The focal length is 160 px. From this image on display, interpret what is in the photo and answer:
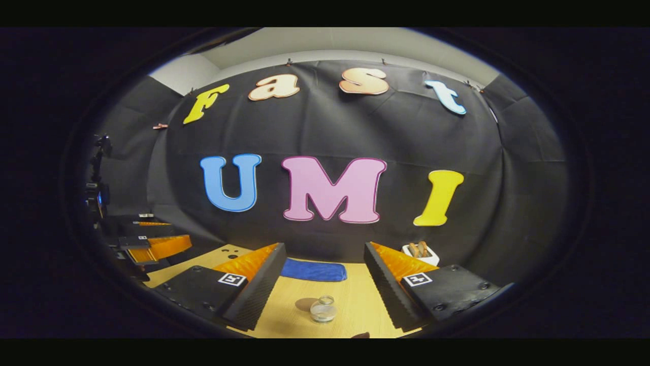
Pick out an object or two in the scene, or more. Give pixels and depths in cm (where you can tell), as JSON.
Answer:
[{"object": "white toaster", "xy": [421, 253], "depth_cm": 50.3}, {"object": "blue cloth", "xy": [313, 270], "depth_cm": 61.3}, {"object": "clear water bottle", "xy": [324, 308]}]

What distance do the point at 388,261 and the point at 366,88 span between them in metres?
0.616

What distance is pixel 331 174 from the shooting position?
0.526 metres

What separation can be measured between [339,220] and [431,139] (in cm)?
51.9

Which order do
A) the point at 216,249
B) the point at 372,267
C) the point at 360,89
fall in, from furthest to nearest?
the point at 216,249 > the point at 360,89 > the point at 372,267

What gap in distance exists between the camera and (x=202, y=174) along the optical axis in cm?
53.8

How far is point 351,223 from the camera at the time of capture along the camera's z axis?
0.572m

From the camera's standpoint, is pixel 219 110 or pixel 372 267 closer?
pixel 372 267

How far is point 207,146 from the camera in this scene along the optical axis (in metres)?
0.510

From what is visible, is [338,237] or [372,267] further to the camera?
[338,237]

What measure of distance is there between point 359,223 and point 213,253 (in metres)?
0.832

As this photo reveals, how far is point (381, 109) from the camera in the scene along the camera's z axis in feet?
1.444

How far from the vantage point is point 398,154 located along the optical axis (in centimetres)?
48.2

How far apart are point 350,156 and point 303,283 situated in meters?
0.601

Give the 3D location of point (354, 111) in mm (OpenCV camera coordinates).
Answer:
(102, -336, 458)

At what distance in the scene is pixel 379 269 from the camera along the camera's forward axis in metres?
0.096

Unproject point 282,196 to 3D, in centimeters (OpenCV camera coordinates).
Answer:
(-16.1, 0.7, 56.6)

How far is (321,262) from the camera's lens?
64.6 centimetres
